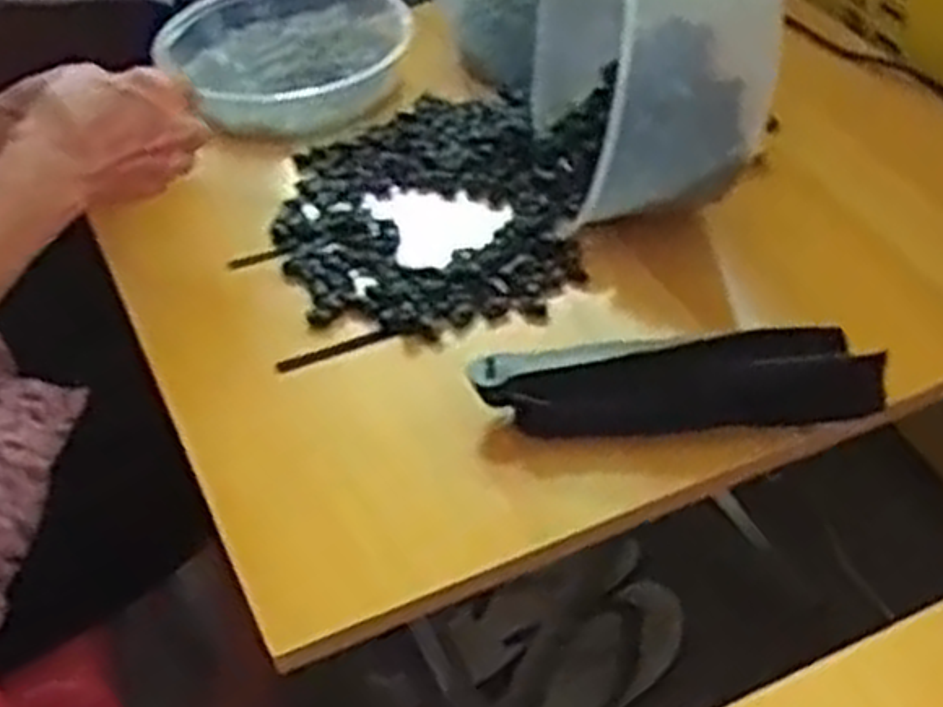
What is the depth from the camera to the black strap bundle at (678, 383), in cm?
67.6
